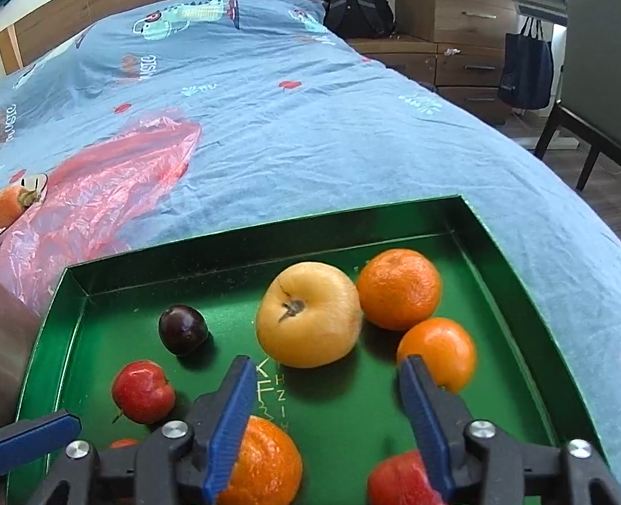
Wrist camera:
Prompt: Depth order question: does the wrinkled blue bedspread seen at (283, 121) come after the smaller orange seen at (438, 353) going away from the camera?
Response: yes

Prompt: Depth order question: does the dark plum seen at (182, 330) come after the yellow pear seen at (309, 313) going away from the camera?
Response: yes

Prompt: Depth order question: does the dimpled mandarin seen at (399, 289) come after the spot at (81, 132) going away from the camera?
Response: no

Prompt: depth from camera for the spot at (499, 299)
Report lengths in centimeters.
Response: approximately 18.1 centimeters

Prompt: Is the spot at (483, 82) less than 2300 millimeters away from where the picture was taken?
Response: yes

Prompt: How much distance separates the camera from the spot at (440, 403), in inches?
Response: approximately 3.3 inches

